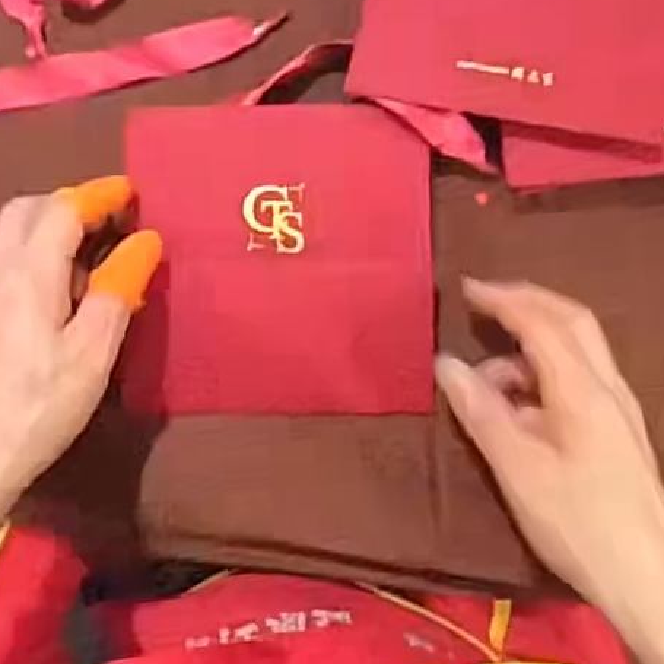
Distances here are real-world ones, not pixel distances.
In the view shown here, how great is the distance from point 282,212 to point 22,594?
0.800 ft

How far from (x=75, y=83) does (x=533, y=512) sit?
287 millimetres

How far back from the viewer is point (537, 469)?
32.1cm

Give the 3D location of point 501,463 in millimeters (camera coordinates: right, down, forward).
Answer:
(64, 49, 329)

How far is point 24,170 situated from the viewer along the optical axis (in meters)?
0.751

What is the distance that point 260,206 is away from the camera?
0.387m

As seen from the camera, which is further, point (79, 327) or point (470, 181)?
point (470, 181)

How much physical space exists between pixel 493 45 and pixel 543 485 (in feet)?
0.643

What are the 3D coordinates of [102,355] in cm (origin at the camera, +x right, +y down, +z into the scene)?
(-8.7, 0.8, 33.0)

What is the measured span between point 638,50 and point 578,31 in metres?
0.028

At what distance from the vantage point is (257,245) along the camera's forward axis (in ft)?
1.280

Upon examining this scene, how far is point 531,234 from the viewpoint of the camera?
0.396 metres

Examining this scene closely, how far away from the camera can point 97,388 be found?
1.084 feet

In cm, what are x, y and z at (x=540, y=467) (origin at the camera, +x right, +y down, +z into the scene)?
(7.7, 4.9, 32.0)

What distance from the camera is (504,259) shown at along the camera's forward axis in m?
0.401

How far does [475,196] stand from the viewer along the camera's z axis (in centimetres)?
39.6

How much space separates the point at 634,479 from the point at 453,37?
0.206 m

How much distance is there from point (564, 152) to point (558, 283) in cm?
6.1

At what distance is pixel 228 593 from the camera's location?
448 mm

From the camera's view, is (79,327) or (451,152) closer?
(79,327)

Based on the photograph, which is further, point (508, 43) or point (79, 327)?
point (508, 43)
